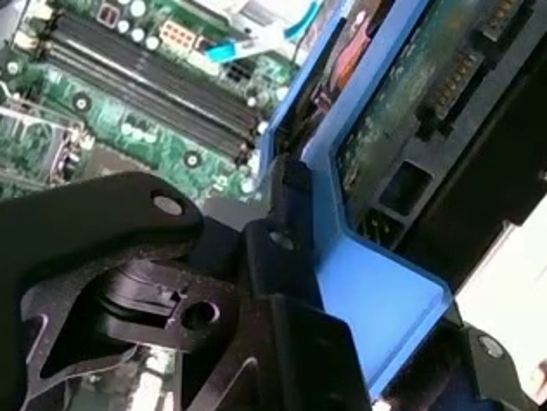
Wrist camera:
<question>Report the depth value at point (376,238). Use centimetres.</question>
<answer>13.8 cm, roughly.</answer>
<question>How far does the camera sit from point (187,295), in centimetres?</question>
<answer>The depth is 10.9 cm.</answer>
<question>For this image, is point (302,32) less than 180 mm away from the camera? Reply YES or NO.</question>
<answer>NO.</answer>
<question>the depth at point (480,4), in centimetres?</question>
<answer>The camera is 12.5 cm from point (480,4).</answer>
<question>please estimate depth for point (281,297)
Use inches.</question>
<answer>Estimated at 3.9 in.</answer>
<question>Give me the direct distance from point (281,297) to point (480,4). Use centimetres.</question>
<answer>I get 6.6 cm.</answer>
